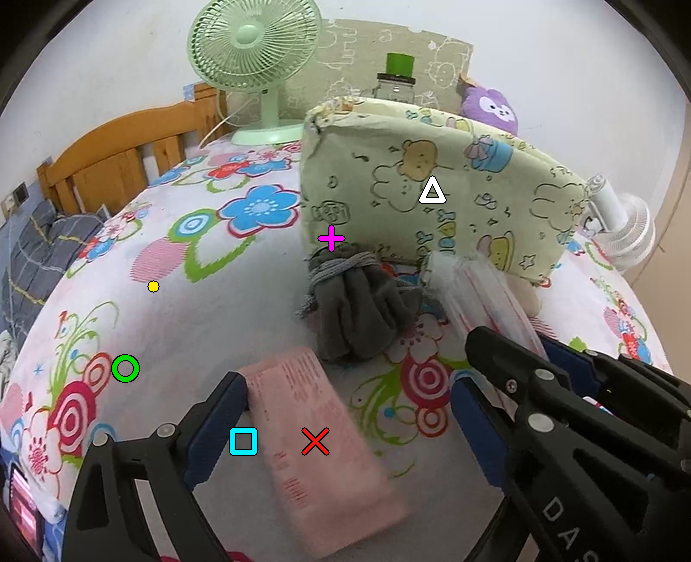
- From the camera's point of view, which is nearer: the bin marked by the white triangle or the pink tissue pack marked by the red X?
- the pink tissue pack
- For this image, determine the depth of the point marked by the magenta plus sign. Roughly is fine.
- 17 centimetres
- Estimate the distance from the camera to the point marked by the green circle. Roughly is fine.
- 11 centimetres
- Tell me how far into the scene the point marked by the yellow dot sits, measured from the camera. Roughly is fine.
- 16 centimetres
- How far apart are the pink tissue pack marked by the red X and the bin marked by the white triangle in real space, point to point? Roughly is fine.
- 14 centimetres
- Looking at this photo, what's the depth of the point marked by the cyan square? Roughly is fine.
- 10 centimetres
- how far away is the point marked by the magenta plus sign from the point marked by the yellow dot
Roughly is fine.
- 14 centimetres
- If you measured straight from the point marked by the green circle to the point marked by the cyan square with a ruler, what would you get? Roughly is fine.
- 9 centimetres
